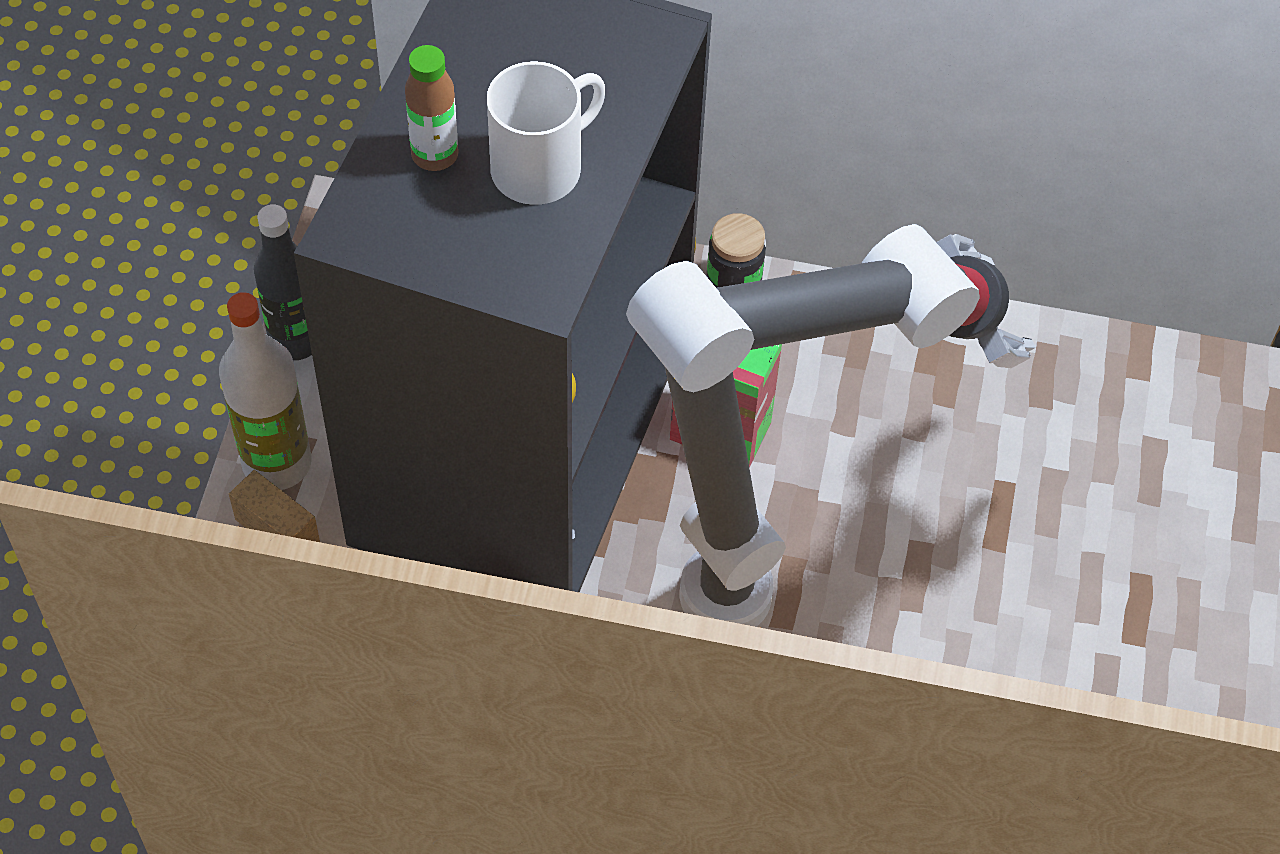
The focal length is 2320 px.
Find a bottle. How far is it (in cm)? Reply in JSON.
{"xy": [263, 399], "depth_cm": 234.9}
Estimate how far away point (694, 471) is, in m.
2.148
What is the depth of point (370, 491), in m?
2.348
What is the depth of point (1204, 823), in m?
1.954
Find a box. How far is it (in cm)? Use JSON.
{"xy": [271, 509], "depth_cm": 242.8}
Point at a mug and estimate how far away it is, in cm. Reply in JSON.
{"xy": [538, 109], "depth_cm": 205.6}
